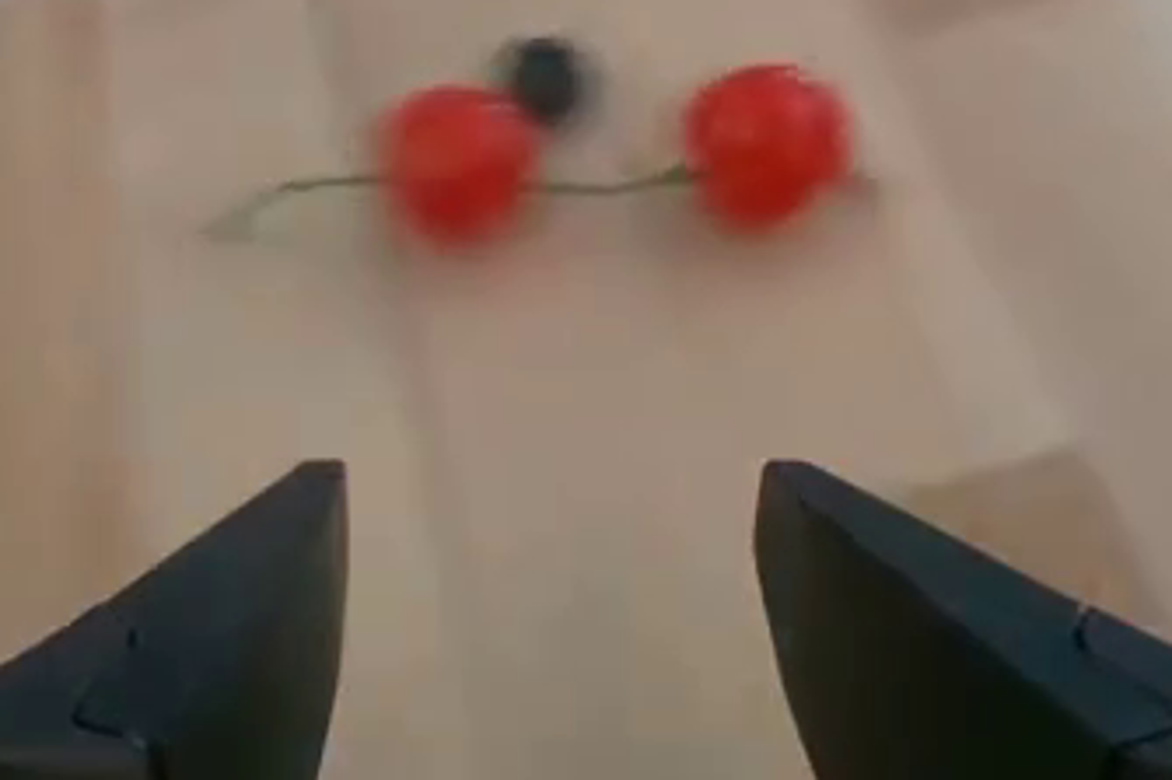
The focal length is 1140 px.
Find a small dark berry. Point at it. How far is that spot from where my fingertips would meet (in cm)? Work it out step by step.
Where the fingertips would meet: at (574, 514), depth ≈ 11.0 cm
Small dark berry: at (544, 75), depth ≈ 19.2 cm
Forward = object depth − fingertip depth = 19.2 − 11.0 = 8.2 cm
Right of the fingertips ≈ 0.3 cm
Down from the fingertips ≈ -6.0 cm
Total distance = √(forward² + right² + down²) = √(8.2² + 0.3² + (-6.0)²) = 10.2 cm
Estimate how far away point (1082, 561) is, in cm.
15.4
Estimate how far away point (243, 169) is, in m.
0.204
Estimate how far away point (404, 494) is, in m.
0.173
